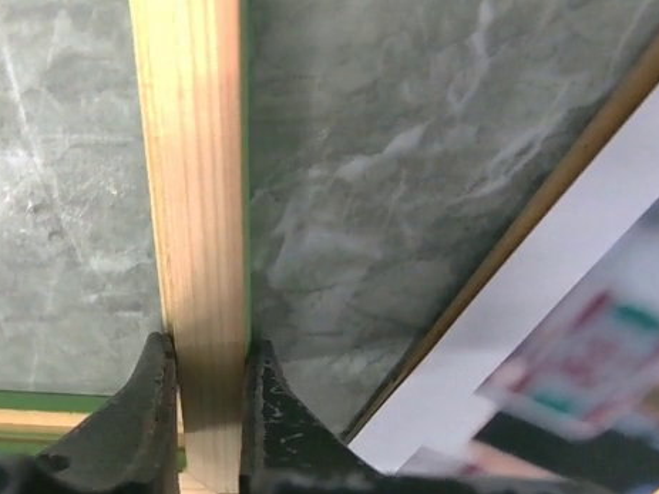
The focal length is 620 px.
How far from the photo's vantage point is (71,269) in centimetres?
13.7

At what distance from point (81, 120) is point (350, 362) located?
83 mm

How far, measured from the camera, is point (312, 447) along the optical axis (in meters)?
0.082

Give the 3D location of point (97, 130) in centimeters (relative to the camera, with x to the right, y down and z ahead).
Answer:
(-4.7, -2.4, 12.1)

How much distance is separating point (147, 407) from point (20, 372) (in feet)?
0.256

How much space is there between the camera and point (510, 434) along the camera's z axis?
0.521 ft

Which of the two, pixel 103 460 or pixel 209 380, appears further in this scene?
pixel 209 380

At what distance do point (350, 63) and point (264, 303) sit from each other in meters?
0.057

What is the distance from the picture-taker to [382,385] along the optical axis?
15.6cm

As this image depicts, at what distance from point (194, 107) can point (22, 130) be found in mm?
43

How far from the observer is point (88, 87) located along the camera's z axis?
11.7 centimetres

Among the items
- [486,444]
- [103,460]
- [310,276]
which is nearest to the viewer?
[103,460]

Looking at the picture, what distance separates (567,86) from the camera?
0.398 feet

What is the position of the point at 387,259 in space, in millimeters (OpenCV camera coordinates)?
(12, 3, 138)

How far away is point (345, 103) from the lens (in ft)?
0.397

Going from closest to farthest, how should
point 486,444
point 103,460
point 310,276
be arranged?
point 103,460, point 310,276, point 486,444

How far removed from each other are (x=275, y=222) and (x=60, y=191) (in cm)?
4.7

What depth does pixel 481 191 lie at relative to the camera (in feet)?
0.430

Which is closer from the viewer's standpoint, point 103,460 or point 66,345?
point 103,460

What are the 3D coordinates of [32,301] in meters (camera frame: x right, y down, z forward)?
(-0.072, 0.013, 0.141)

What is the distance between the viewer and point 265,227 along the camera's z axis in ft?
0.438

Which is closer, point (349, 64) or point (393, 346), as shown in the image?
point (349, 64)

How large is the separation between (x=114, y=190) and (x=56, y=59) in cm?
2.8
